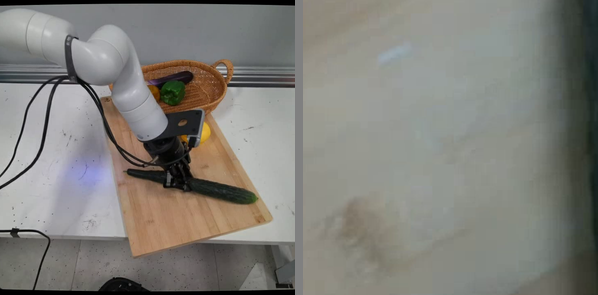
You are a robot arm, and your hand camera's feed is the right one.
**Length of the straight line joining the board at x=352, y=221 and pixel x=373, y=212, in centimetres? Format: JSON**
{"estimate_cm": 0.7}

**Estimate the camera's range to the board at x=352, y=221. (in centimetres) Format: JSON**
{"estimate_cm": 23.3}

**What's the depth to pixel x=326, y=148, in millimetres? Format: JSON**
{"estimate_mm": 240}

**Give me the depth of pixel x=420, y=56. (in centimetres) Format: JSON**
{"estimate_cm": 24.4}

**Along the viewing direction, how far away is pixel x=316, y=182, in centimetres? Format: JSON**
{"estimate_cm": 23.8}

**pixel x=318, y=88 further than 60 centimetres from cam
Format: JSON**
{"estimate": false}

